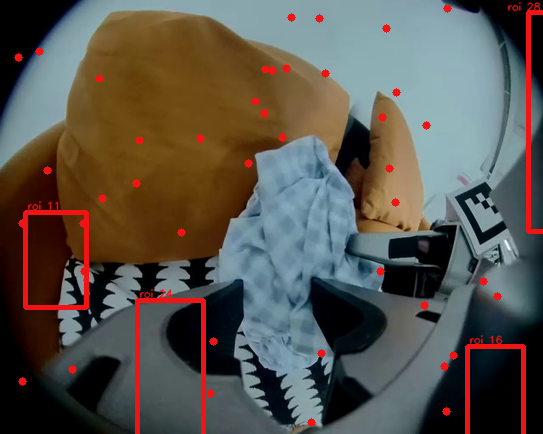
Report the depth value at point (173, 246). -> About 12.3 cm from the camera.
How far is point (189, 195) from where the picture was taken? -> Looks like 11.7 cm.
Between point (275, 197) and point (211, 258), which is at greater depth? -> The more distant is point (211, 258).
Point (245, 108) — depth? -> Depth: 11.1 cm.
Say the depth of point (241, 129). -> Estimated at 12.0 cm.
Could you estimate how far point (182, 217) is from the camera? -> It's roughly 12.0 cm from the lens.
